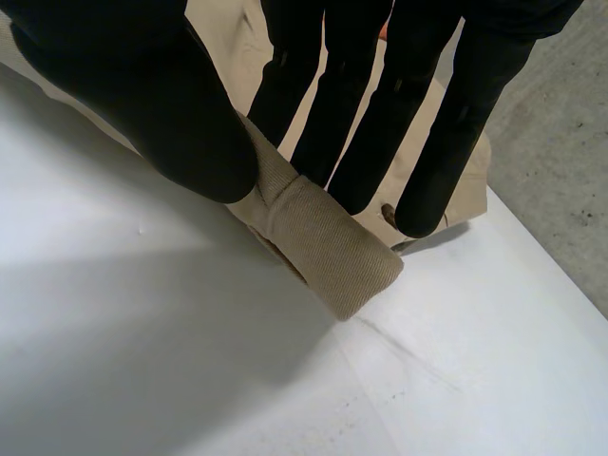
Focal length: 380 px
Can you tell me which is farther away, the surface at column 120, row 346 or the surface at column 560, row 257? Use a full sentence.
Between the surface at column 120, row 346 and the surface at column 560, row 257, the object deeper in the scene is the surface at column 560, row 257.
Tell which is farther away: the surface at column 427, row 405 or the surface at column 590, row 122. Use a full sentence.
Between the surface at column 427, row 405 and the surface at column 590, row 122, the object deeper in the scene is the surface at column 590, row 122.
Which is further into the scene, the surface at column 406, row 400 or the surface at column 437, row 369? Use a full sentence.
Of the surface at column 406, row 400 and the surface at column 437, row 369, the more distant from the viewpoint is the surface at column 437, row 369.
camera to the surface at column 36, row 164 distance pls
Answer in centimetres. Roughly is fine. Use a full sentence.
The surface at column 36, row 164 appears at a camera distance of 16 cm.
